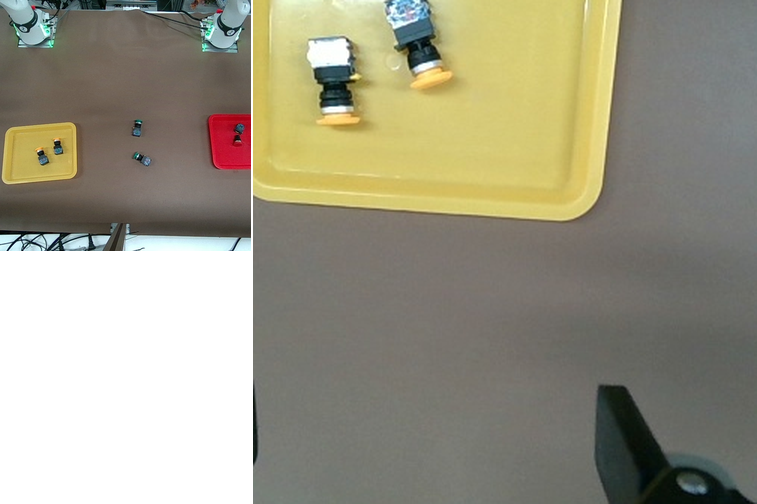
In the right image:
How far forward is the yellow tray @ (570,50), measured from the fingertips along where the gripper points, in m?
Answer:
approximately 0.382 m
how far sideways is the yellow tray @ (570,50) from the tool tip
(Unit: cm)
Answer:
10.6 cm right
